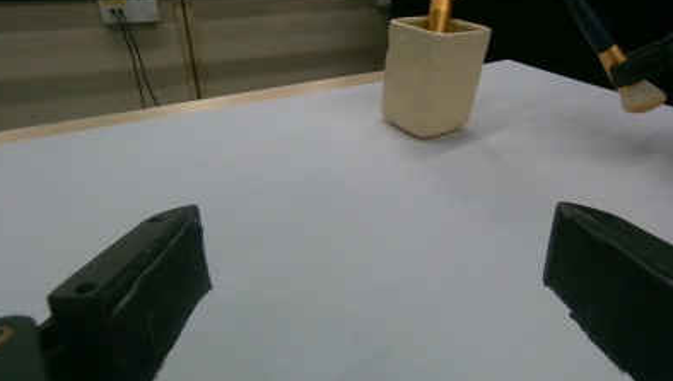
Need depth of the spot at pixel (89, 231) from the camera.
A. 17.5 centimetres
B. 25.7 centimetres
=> B
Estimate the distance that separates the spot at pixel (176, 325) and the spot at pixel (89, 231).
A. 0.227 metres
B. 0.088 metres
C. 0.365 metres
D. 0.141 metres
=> A
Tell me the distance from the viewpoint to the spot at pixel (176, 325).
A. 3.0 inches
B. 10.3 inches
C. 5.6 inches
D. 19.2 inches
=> A
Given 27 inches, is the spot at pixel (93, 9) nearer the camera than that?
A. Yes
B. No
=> B
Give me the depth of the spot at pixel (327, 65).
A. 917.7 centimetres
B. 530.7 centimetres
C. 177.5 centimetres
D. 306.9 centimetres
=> C
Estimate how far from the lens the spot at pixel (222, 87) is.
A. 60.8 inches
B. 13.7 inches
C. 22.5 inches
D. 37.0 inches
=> A
